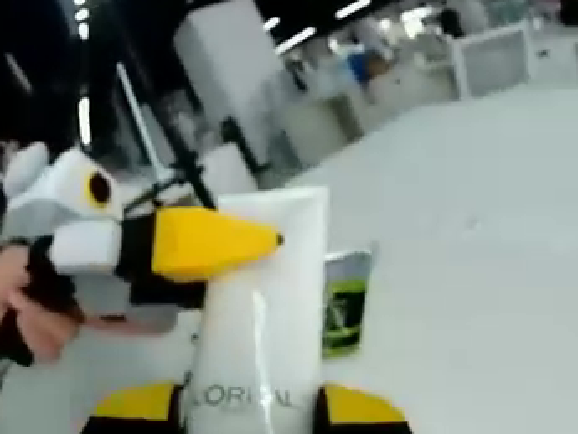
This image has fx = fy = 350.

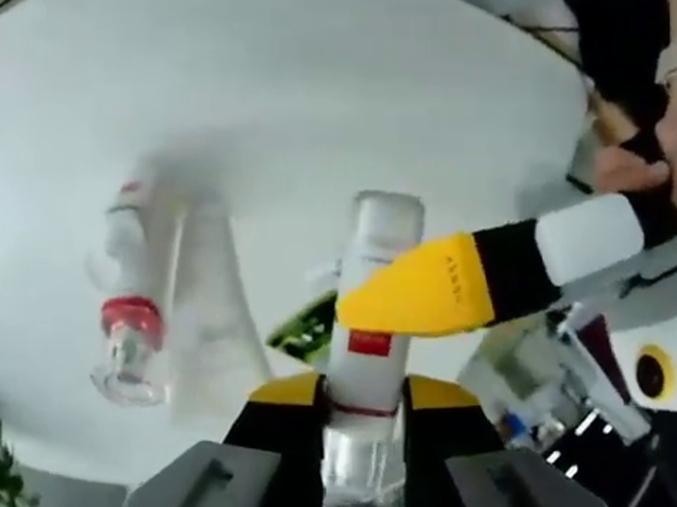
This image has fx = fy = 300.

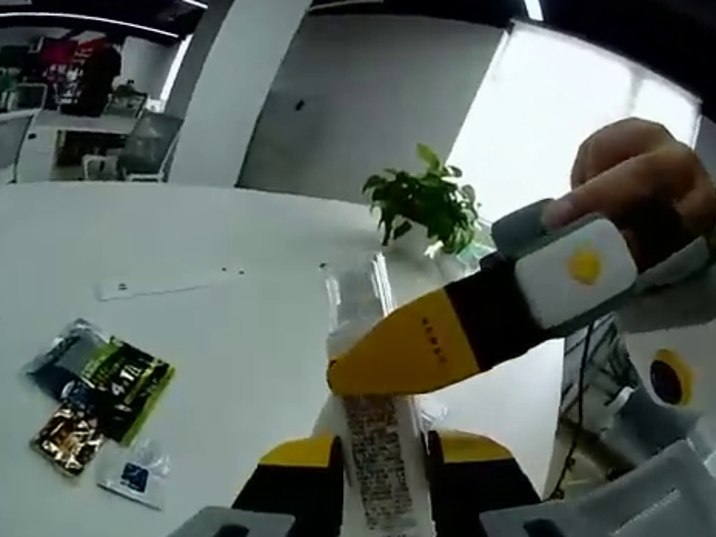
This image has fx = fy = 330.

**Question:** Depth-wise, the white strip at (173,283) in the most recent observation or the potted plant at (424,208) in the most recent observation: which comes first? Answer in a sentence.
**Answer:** Between the white strip at (173,283) in the most recent observation and the potted plant at (424,208) in the most recent observation, the one closer to the camera is the white strip.

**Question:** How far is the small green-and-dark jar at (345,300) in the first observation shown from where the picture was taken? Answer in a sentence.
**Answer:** The small green-and-dark jar at (345,300) in the first observation shown is at a depth of 29.7cm.

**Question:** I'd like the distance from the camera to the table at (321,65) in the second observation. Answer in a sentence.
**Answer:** The camera is separated from the table at (321,65) in the second observation by 21.3cm.

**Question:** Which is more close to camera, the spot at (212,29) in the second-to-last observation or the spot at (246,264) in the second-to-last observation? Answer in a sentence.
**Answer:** Of the spot at (212,29) in the second-to-last observation and the spot at (246,264) in the second-to-last observation, nearest the camera position is the spot at (212,29) in the second-to-last observation.

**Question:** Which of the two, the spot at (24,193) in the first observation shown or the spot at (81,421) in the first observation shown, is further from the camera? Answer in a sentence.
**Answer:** Comparing the spot at (81,421) in the first observation shown and the spot at (24,193) in the first observation shown, the more distant object is the spot at (81,421) in the first observation shown.

